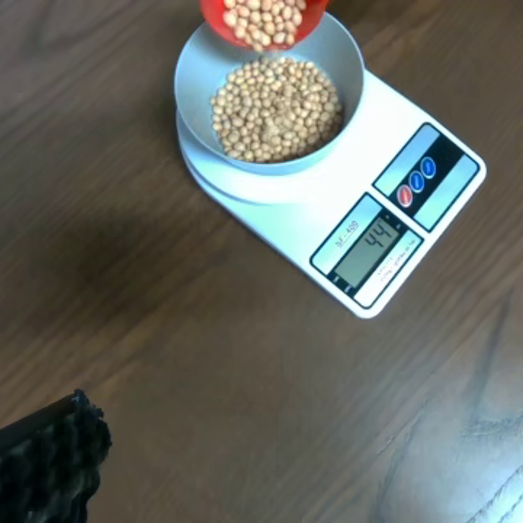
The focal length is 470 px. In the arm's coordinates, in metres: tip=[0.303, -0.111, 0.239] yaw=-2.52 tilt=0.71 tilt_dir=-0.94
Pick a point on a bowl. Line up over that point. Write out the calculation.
Bowl: pixel (211, 58)
Going straight down, the gripper lands at: (328, 396)
Offset right in the picture ≈ -0.081 m
Offset up in the picture ≈ 0.222 m
Picture right, in the arm's axes = (cos(yaw), sin(yaw)) = (cos(-2.52), sin(-2.52)) = (-0.813, -0.582)
Picture up, in the arm's axes = (-sin(yaw), cos(yaw)) = (0.582, -0.813)
Move = offset right × picture right + offset up × picture up = -0.081 × (-0.813, -0.582) + 0.222 × (0.582, -0.813) = (0.195, -0.133) m
Goal = tip + move = (0.303, -0.111) + (0.195, -0.133) = (0.498, -0.244) m
Length of the move = √(0.195² + (-0.133)²) = 0.236 m
Lined up already (within 0.02 m)? 0.236 ≥ 0.02, so no
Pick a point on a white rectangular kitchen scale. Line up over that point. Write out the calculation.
White rectangular kitchen scale: pixel (352, 215)
Going straight down, the gripper lands at: (328, 396)
Offset right in the picture ≈ 0.016 m
Offset up in the picture ≈ 0.126 m
Picture right, in the arm's axes = (cos(yaw), sin(yaw)) = (cos(-2.52), sin(-2.52)) = (-0.813, -0.582)
Picture up, in the arm's axes = (-sin(yaw), cos(yaw)) = (0.582, -0.813)
Move = offset right × picture right + offset up × picture up = 0.016 × (-0.813, -0.582) + 0.126 × (0.582, -0.813) = (0.060, -0.112) m
Goal = tip + move = (0.303, -0.111) + (0.060, -0.112) = (0.363, -0.223) m
Length of the move = √(0.060² + (-0.112)²) = 0.127 m
Lined up already (within 0.02 m)? 0.127 ≥ 0.02, so no
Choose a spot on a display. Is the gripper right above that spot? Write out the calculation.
Display: pixel (378, 238)
Going straight down, the gripper lands at: (328, 396)
Offset right in the picture ≈ 0.035 m
Offset up in the picture ≈ 0.110 m
Picture right, in the arm's axes = (cos(yaw), sin(yaw)) = (cos(-2.52), sin(-2.52)) = (-0.813, -0.582)
Picture up, in the arm's axes = (-sin(yaw), cos(yaw)) = (0.582, -0.813)
Move = offset right × picture right + offset up × picture up = 0.035 × (-0.813, -0.582) + 0.110 × (0.582, -0.813) = (0.036, -0.110) m
Goal = tip + move = (0.303, -0.111) + (0.036, -0.110) = (0.339, -0.221) m
Length of the move = √(0.036² + (-0.110)²) = 0.116 m
Lined up (within 0.02 m)? 0.116 ≥ 0.02, so no
